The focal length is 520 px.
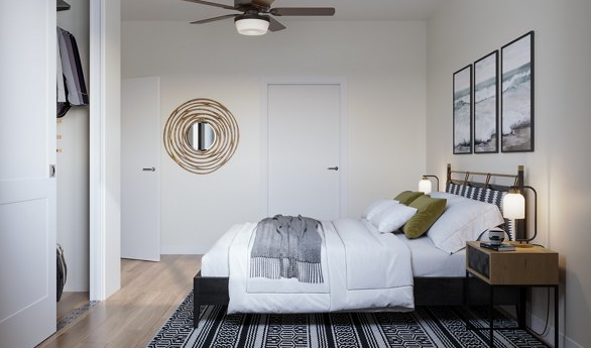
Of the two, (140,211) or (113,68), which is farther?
(140,211)

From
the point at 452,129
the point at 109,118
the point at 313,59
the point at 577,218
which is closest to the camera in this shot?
the point at 577,218

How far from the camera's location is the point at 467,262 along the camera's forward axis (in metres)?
3.16

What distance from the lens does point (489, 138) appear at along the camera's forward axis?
3.93 meters

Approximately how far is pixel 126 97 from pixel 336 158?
245 centimetres

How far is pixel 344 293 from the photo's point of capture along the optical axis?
319 centimetres

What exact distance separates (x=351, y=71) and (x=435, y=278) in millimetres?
3243

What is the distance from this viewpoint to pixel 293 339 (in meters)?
3.05

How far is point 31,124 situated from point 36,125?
0.05 meters

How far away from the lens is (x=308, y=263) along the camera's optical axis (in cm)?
323

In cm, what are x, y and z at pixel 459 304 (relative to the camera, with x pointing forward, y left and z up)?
(329, -104, -83)

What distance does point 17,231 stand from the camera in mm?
2793

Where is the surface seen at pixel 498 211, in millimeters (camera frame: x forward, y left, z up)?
(3425, -1346, -247)

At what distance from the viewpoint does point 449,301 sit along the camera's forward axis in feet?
10.8

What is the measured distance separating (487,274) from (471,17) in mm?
2453

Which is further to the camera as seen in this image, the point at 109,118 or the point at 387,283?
the point at 109,118

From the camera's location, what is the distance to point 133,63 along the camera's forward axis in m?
5.94

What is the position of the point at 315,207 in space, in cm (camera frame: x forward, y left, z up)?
(600, -23, -39)

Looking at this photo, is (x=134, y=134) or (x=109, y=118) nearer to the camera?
(x=109, y=118)

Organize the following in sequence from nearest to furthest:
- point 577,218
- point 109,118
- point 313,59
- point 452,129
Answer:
point 577,218
point 109,118
point 452,129
point 313,59

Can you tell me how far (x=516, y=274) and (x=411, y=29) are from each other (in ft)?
12.5

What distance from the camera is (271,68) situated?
19.4ft

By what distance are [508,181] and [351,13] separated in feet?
9.29
